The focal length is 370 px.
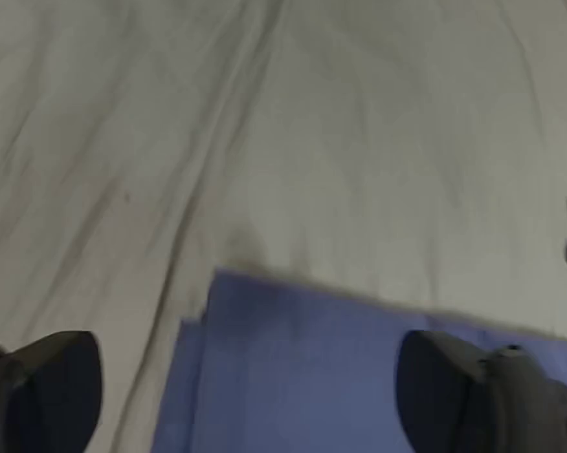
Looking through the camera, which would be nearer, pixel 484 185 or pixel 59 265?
pixel 59 265

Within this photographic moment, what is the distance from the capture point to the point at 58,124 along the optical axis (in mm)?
191

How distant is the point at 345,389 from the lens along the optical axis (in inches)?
6.91

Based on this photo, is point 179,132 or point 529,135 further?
point 529,135

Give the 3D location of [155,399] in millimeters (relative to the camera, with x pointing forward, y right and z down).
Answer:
(155, -57, 83)

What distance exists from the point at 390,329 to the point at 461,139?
158mm

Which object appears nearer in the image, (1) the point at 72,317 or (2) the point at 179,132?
(1) the point at 72,317

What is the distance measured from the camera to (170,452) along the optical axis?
0.15m

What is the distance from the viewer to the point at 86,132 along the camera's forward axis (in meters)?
0.19

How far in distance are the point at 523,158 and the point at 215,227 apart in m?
0.26

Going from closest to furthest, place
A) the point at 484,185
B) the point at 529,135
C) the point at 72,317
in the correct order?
the point at 72,317 → the point at 484,185 → the point at 529,135

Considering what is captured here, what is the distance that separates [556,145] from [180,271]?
1.146 feet

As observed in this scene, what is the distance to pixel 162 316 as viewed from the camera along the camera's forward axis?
0.557 ft

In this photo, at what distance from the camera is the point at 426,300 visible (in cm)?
20.4

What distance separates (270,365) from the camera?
0.17m

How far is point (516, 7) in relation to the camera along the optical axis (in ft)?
1.30

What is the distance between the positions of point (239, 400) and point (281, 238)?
8.6 cm

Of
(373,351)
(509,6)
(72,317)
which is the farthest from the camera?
(509,6)

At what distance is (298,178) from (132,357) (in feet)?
0.43

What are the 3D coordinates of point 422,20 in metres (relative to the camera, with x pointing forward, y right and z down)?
(0.311, 0.144, -0.199)

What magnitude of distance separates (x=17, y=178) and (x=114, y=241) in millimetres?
73

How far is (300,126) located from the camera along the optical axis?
8.94 inches

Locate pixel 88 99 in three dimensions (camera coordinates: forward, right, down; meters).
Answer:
(0.201, -0.123, -0.078)
